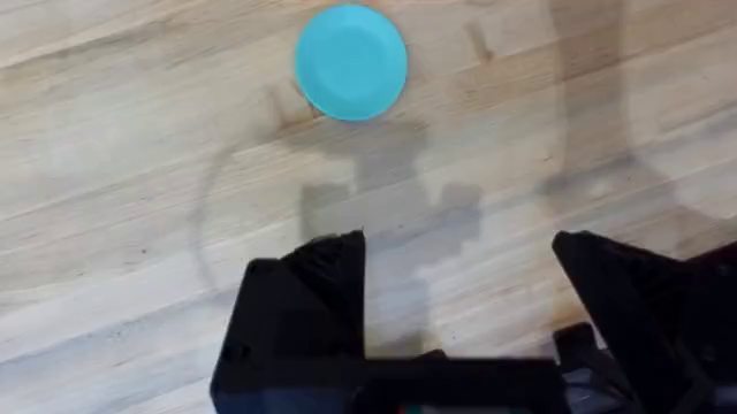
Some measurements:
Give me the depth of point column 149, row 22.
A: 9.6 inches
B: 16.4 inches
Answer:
B
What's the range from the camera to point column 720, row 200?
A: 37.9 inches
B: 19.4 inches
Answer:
B
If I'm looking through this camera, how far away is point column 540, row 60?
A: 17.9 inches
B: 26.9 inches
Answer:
A
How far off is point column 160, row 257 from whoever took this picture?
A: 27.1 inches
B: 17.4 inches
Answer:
B
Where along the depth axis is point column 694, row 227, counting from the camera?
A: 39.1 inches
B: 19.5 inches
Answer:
B
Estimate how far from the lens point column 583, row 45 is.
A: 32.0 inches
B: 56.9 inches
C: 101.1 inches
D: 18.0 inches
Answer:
D
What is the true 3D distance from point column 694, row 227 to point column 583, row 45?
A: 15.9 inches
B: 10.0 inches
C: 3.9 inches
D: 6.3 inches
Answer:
B
